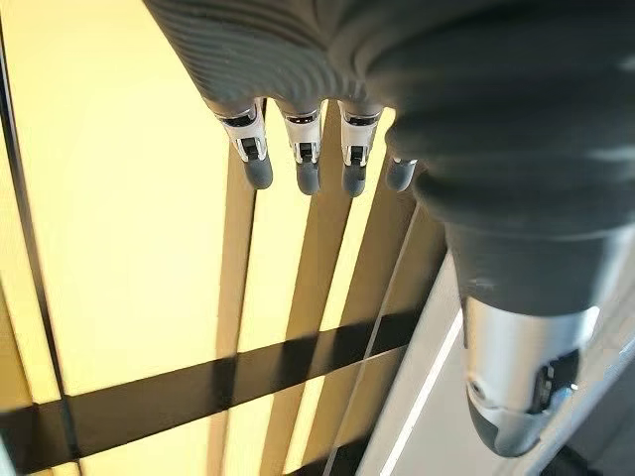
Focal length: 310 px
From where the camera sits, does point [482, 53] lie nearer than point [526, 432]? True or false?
true

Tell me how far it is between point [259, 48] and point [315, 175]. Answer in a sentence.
The segment joining point [259, 48] and point [315, 175] has a length of 99 mm.

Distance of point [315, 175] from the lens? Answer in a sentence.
The distance between the camera and point [315, 175] comes out to 164 mm.

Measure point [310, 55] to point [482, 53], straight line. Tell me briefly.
The 3D distance between point [310, 55] and point [482, 53] comes to 36 mm.

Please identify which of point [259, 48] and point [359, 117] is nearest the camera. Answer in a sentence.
Comparing how far point [259, 48] and point [359, 117] are from the camera, the nearer is point [259, 48].

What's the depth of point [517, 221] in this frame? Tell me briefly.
The camera sees point [517, 221] at a depth of 51 mm.

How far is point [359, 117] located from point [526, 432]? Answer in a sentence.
Taking depth into account, point [359, 117] and point [526, 432] are 109 mm apart.

